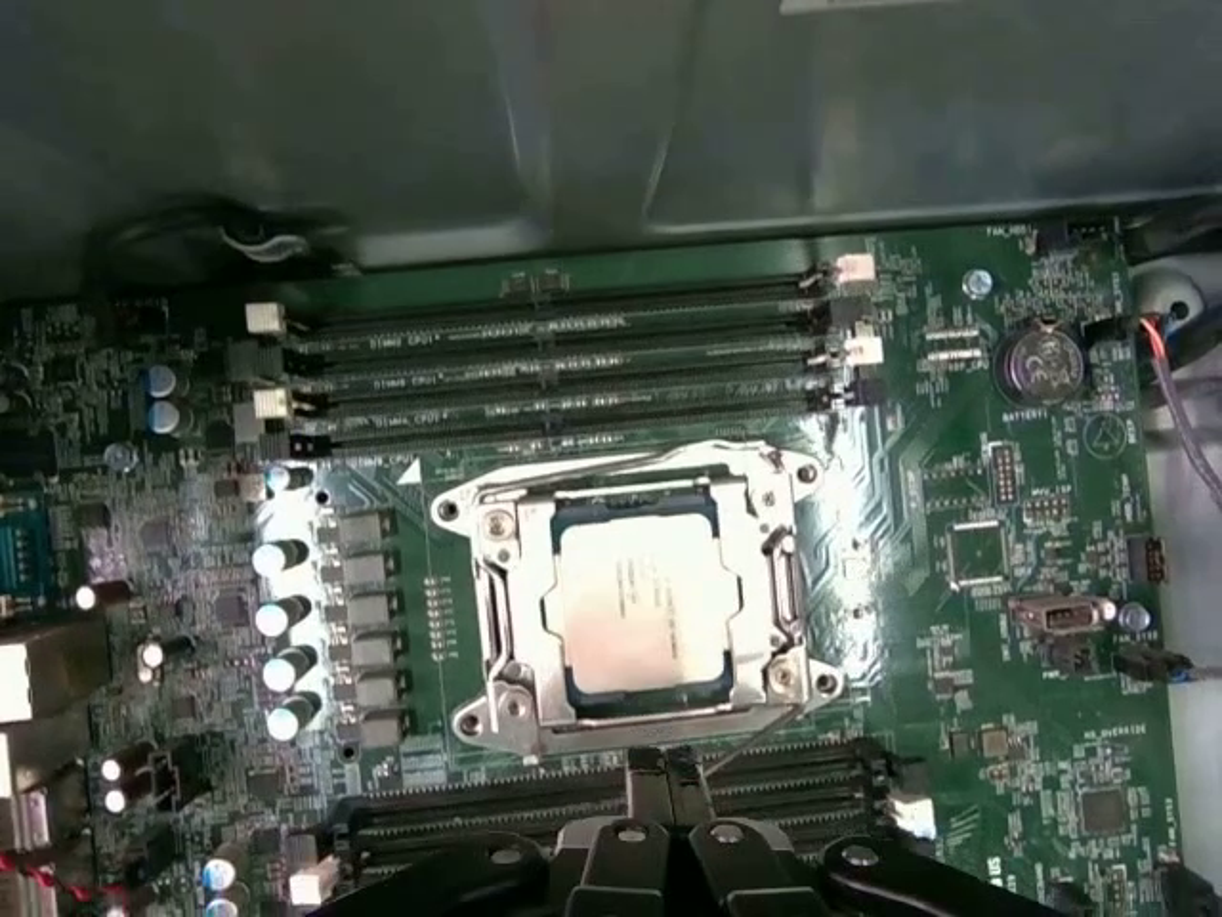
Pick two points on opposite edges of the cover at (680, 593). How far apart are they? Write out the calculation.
Physical span ≈ 8.2 cm
Edges: (480, 617), (799, 579)
Span in the image = √((799 - 480)² + (617 - 579)²) = 321 px
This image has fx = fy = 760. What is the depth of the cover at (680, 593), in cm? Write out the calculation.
Depth = focal length × physical span / span in the image = 760 × 8.2 / 321 = 19.4 cm
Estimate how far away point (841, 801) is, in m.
0.196
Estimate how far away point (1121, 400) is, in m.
0.206
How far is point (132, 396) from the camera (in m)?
0.192
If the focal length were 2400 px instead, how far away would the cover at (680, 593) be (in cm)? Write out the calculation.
Depth = focal length × physical span / span in the image = 2400 × 8.2 / 321 = 61.3 cm
